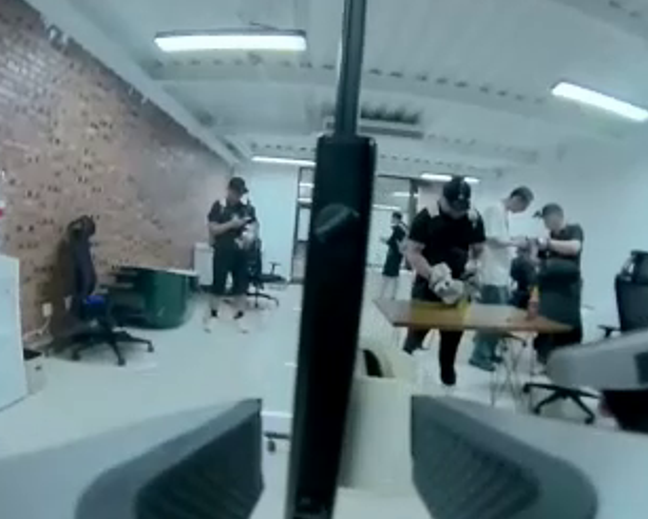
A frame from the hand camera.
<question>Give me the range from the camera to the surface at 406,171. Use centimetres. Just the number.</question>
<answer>421.5</answer>
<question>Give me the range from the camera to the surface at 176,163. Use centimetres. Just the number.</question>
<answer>358.0</answer>
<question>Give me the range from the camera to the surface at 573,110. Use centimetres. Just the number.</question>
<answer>279.6</answer>
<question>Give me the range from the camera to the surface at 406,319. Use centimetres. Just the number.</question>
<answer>147.9</answer>
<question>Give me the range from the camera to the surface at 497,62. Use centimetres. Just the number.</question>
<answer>230.2</answer>
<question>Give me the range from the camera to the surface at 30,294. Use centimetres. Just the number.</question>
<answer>165.6</answer>
